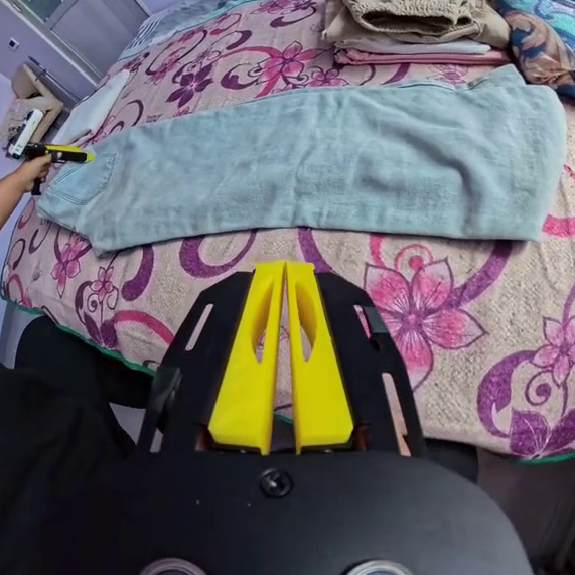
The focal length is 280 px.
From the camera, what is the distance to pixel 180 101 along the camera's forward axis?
23.00 inches

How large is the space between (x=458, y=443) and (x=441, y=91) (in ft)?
1.630

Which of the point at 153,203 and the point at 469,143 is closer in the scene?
the point at 469,143

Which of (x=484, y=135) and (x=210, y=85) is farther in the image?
(x=210, y=85)

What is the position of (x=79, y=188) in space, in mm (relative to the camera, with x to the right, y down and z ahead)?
(-525, -239, 567)

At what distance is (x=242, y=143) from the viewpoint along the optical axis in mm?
445

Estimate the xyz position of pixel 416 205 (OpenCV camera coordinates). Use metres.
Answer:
(0.156, -0.097, 0.312)

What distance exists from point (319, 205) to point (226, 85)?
42.9 cm

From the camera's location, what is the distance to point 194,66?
0.620 metres

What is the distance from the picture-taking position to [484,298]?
258 millimetres

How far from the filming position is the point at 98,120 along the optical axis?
72.3cm

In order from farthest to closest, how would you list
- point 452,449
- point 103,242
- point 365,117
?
point 103,242 → point 365,117 → point 452,449

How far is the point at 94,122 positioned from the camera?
0.713 meters

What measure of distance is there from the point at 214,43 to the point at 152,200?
578 millimetres

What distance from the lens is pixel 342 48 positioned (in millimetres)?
409

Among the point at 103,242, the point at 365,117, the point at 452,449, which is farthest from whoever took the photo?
the point at 103,242

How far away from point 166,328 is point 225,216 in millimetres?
191

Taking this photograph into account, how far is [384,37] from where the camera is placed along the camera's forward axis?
347 millimetres

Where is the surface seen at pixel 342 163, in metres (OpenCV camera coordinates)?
(0.078, -0.172, 0.367)

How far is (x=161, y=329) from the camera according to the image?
40.2 cm

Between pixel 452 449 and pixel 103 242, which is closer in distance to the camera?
pixel 452 449

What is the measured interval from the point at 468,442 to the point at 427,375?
0.300 ft

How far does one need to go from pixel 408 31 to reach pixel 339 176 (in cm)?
29.3
